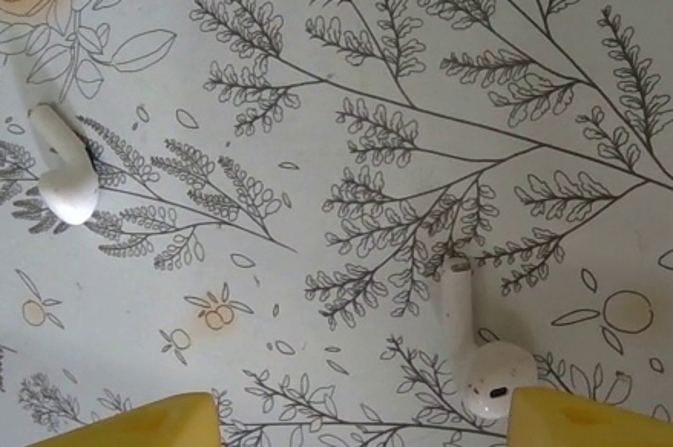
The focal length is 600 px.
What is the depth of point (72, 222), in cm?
15.6
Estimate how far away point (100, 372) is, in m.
0.17
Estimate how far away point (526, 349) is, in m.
0.12
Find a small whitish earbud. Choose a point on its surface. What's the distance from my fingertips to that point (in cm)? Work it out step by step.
Where the fingertips would meet: at (364, 420), depth: about 9.3 cm
Small whitish earbud: at (68, 189), depth: about 15.0 cm
Forward = object depth - fingertip depth = 15.0 - 9.3 = 5.7 cm
Right of the fingertips: about -7.4 cm
Down from the fingertips: about -3.6 cm
Distance = sqrt(forward^2 + right^2 + down^2) = sqrt(5.7^2 + (-7.4)^2 + (-3.6)^2) = 10.0 cm
